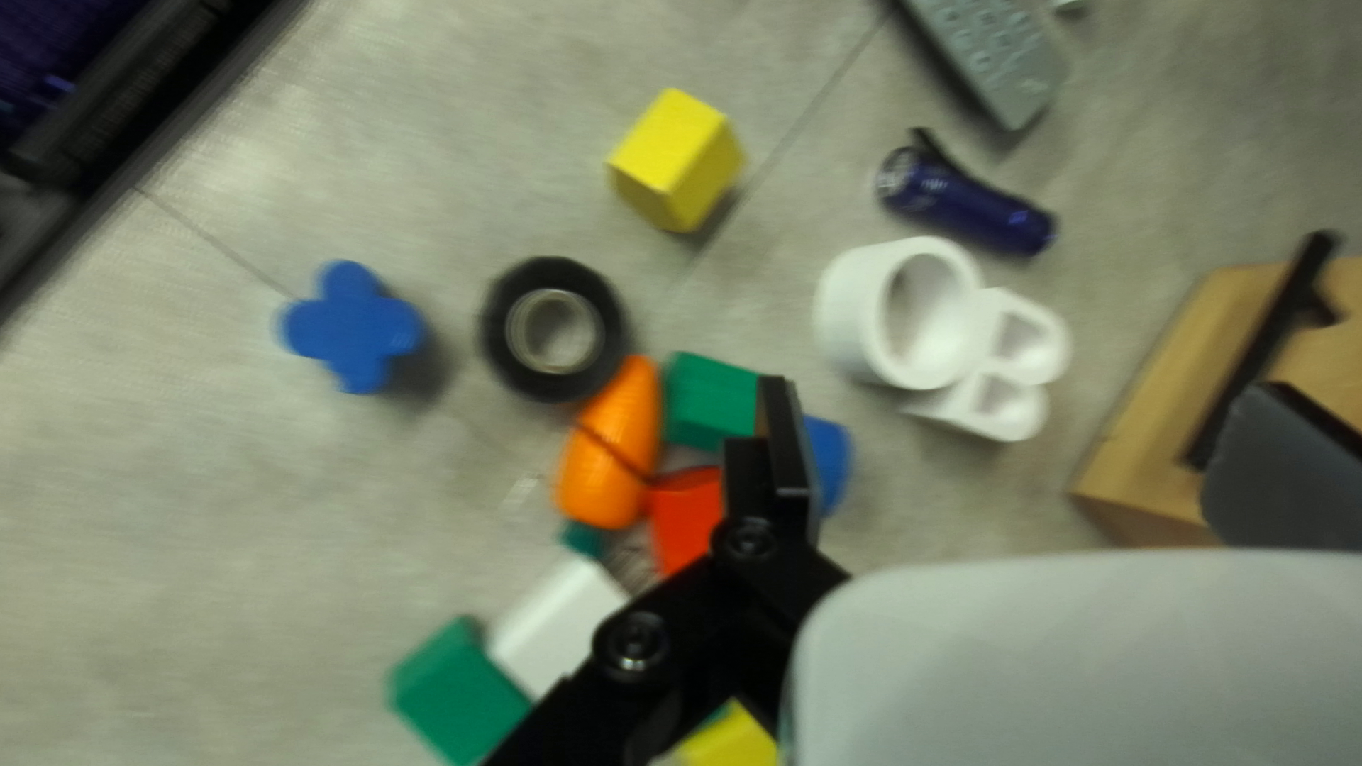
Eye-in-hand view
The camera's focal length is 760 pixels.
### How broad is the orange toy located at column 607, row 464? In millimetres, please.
About 33 mm, judging by the image.

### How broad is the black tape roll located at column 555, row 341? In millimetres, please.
I'd say 53 mm.

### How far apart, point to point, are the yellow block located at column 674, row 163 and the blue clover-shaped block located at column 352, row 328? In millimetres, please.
~129 mm

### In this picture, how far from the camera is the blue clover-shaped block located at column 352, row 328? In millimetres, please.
The blue clover-shaped block located at column 352, row 328 sits about 251 mm away.

